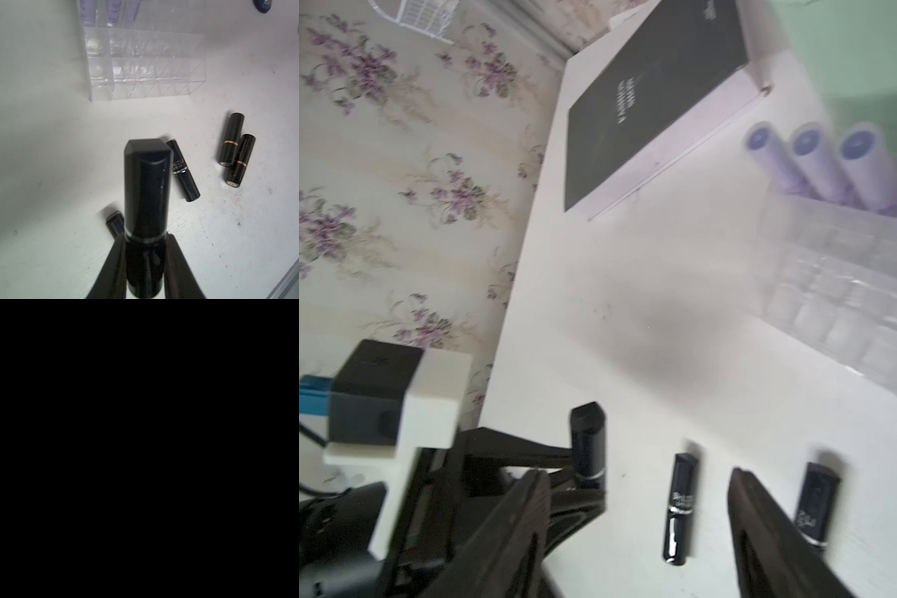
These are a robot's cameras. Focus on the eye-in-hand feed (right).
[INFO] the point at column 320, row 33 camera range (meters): 0.484
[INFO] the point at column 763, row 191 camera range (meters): 0.271
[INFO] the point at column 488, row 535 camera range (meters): 0.072
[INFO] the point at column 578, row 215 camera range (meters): 0.501
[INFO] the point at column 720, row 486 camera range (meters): 0.256
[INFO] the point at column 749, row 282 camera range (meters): 0.266
